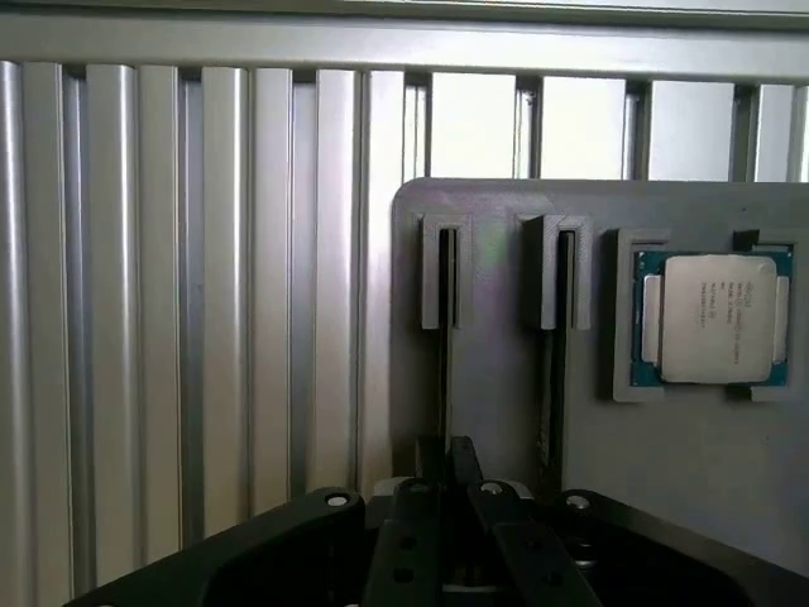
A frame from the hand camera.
(1) If the arm must approach the processor chip near (x=717, y=318) from the side without crossing over the ram in the image, should it come from the left or right?
Solution: right
(2) Suppose I mirror this picture across its vertical axis. Would the processor chip near (x=717, y=318) then appear on the left or right?
Solution: left
(3) Hit the grey holder near (x=683, y=468) sideways toward the farthest side edge of the frame. Which way is that, left or right?
Solution: left
